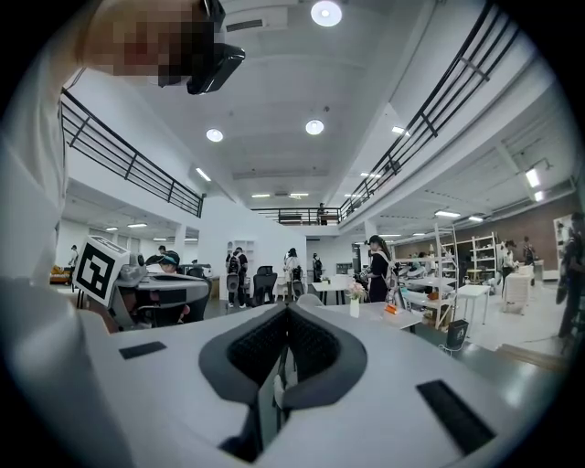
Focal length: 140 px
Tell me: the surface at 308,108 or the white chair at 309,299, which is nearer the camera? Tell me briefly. The white chair at 309,299.
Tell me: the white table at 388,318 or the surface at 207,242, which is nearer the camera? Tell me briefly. The white table at 388,318.
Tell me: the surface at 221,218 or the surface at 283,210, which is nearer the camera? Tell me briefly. The surface at 221,218.
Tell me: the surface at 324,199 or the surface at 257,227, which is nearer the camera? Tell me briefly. The surface at 257,227.
